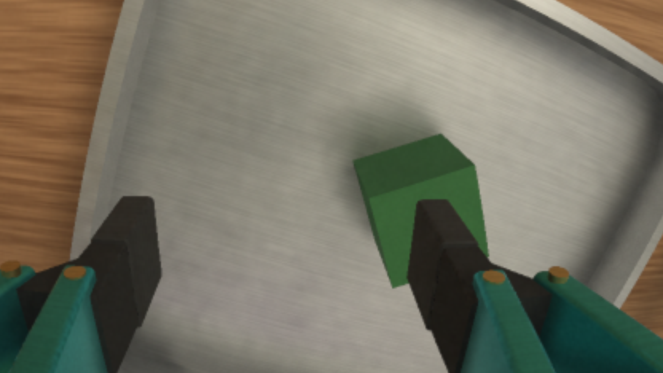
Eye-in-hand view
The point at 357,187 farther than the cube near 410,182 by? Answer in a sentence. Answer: Along the optical axis, the point at 357,187 is offset behind the cube near 410,182 by 4.1 centimetres.
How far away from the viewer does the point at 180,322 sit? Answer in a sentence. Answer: Looking through the camera, the point at 180,322 is about 24.5 centimetres away.
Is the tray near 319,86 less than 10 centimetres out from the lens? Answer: No
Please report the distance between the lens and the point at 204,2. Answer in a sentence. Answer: Measured from the camera, the point at 204,2 is 18.8 centimetres away.
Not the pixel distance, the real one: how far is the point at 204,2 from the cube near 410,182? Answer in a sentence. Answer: As the crow flies, the point at 204,2 to the cube near 410,182 is 10.8 centimetres.
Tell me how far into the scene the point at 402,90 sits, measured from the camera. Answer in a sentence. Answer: Judging by eye, the point at 402,90 is 21.1 centimetres from the camera.
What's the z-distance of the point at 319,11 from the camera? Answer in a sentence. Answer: The point at 319,11 is at a depth of 19.5 centimetres.
